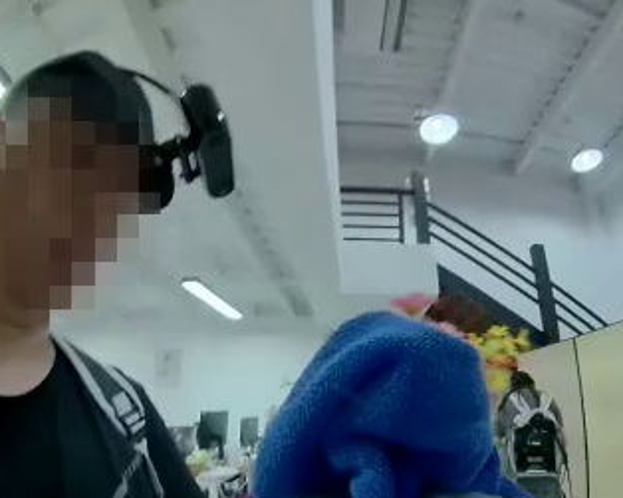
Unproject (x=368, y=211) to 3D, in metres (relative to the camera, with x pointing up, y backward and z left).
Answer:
(0.536, -4.210, -0.759)

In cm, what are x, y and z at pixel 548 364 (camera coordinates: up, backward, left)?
(-100.6, -216.7, -228.9)

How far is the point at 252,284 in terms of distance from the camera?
13.753 ft

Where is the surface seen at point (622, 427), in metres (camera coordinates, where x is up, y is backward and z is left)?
(-1.164, -1.162, -2.249)

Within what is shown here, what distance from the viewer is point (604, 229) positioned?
4.691 m

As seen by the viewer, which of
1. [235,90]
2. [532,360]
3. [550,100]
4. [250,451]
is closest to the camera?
[235,90]

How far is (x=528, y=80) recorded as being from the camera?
4.184m

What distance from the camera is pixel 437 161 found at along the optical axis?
6.012m

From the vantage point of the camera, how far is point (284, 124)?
149.7 cm

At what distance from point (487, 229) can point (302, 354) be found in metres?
4.055

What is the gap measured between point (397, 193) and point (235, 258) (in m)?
2.248

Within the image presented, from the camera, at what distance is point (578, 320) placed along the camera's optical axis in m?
2.949

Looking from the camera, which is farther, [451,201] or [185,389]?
[451,201]

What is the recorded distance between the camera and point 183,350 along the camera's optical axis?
4783mm

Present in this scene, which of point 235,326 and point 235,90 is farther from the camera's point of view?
point 235,326

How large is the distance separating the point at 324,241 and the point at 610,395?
2.614 meters

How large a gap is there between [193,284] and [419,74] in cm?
453.6

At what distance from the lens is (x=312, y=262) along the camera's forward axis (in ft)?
8.983

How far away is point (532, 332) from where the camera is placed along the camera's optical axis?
302.1 cm

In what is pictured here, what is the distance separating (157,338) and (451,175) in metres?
6.222

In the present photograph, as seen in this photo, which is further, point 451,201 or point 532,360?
point 451,201

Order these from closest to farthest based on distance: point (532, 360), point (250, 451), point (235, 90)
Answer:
point (235, 90), point (532, 360), point (250, 451)

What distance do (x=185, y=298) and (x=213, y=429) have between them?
7.696ft
